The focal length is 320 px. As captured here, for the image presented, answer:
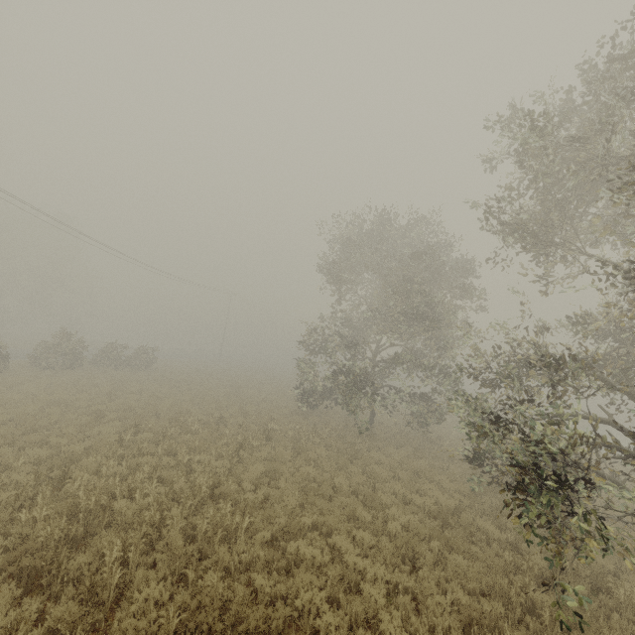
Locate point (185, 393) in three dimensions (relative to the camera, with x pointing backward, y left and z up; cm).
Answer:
(-2342, 977, -560)

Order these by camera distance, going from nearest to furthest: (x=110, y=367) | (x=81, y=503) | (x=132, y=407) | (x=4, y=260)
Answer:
(x=81, y=503) → (x=132, y=407) → (x=110, y=367) → (x=4, y=260)

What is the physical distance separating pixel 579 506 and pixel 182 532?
8301 mm

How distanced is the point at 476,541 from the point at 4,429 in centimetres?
1618

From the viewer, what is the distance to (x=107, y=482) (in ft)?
30.3

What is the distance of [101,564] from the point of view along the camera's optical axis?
6.20 m

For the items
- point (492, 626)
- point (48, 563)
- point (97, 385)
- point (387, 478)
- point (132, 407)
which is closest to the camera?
point (48, 563)

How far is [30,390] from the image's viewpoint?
58.1 ft

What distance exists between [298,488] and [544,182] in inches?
478

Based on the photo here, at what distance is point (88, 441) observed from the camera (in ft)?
39.4

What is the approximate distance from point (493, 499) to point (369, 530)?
620 centimetres

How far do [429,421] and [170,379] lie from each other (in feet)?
71.5

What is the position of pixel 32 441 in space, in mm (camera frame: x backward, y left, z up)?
(-11289, 10143, -4392)

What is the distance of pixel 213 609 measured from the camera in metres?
5.40

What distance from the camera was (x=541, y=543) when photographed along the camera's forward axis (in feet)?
18.5

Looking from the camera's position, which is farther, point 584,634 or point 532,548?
point 532,548

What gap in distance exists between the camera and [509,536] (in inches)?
370

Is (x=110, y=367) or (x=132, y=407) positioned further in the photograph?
(x=110, y=367)

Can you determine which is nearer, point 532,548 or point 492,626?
point 492,626

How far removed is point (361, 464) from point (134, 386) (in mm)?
17468
